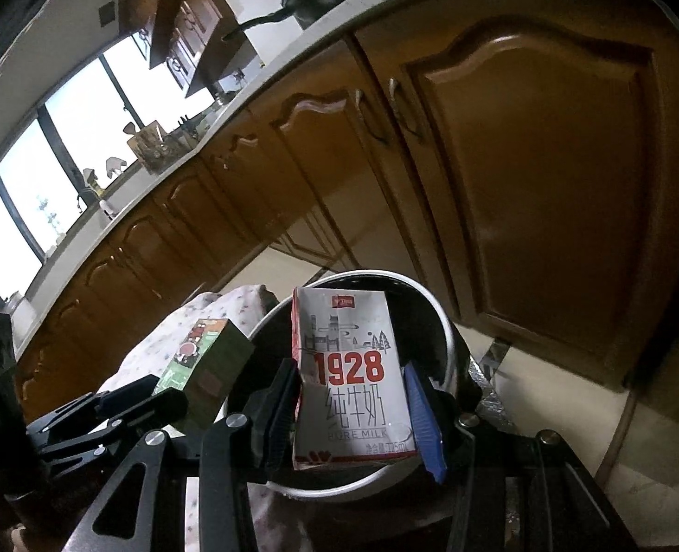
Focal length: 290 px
[request] Determine whether pixel (137, 172) is located at a distance greater than 300 cm from the camera. Write 1 for yes and 0 for no.
[reply] 0
[request] Work out how far pixel (546, 453) is from the camera's viewpoint. (Unit: cm)
[reply] 5.2 cm
[request] pixel (495, 516) further than 1.7 cm from cam
Write 1 for yes and 0 for no.
[reply] 1
[request] Does pixel (416, 212) fall at a range of less than 20 cm from the camera? Write 1 for yes and 0 for no.
[reply] 0
